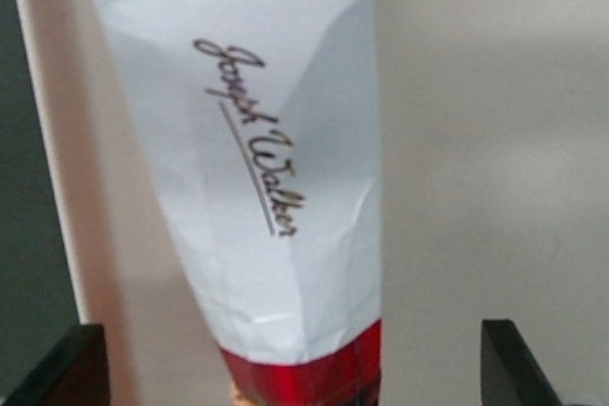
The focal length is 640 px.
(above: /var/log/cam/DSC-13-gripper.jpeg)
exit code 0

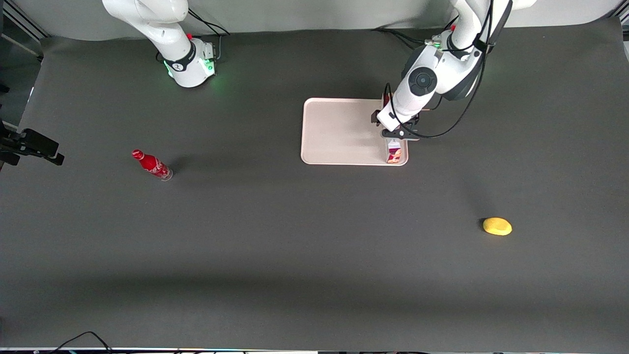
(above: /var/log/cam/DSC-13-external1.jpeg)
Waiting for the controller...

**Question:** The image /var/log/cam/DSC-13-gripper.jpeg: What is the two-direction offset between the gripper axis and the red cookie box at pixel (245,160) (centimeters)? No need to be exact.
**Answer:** 0cm left, 5cm up

